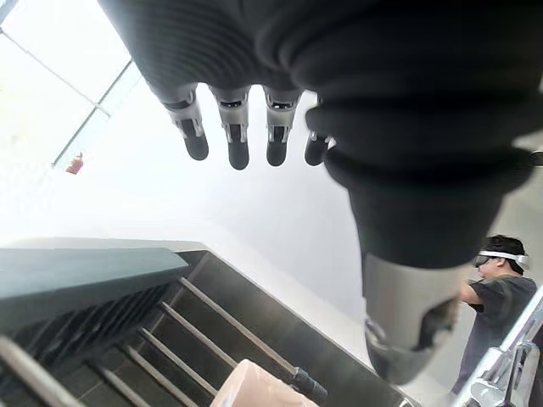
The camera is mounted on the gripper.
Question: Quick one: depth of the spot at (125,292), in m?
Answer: The spot at (125,292) sits about 0.189 m away.

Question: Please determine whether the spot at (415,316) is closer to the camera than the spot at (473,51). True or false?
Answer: false

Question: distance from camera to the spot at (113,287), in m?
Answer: 0.174 m from the camera.

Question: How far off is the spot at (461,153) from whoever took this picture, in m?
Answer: Roughly 0.050 m.

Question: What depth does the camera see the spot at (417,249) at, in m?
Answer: It's roughly 0.063 m from the lens.

